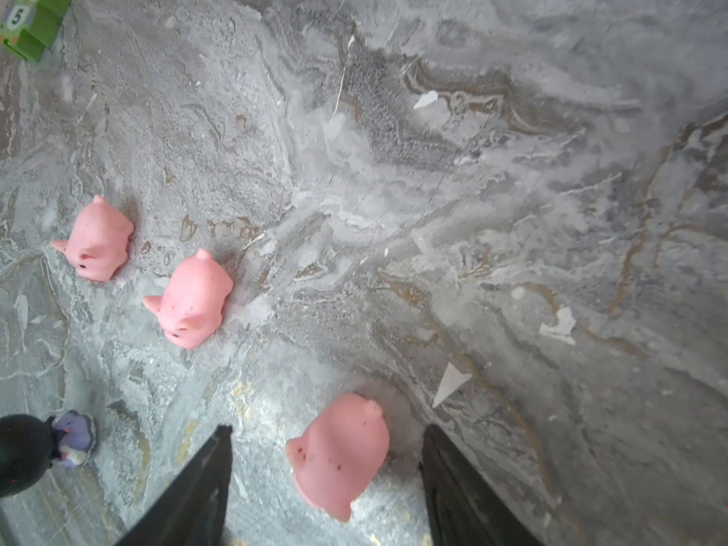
Which is the more distant of pixel (261, 454) and pixel (614, 527)?
[1] pixel (261, 454) [2] pixel (614, 527)
[1] pixel (261, 454)
which one closer to camera, pixel (108, 418) or pixel (659, 219)?
[1] pixel (659, 219) [2] pixel (108, 418)
[1] pixel (659, 219)
Looking at this photo, is pixel (228, 239) farther from the camera than pixel (190, 260)?
[1] No [2] Yes
[2] Yes
camera to pixel (348, 327) distance pls
[1] 0.151 metres [2] 0.083 metres
[1] 0.151 metres
